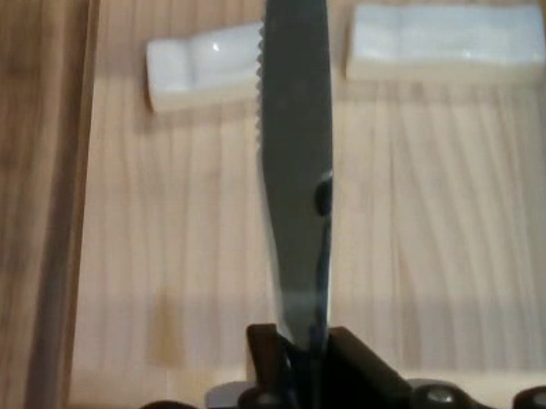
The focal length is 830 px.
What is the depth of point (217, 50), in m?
0.488
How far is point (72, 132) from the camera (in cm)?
37.8
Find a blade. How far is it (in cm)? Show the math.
Pixel: (295, 69)
Opposite edges: (261, 122), (331, 122)
Apparent size = 331 - 261 = 70 px
Physical size ≈ 1.3 cm
Depth = focal length * physical size / apparent size = 830 * 1.3 / 70 = 15.4 cm
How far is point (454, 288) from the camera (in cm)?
43.7
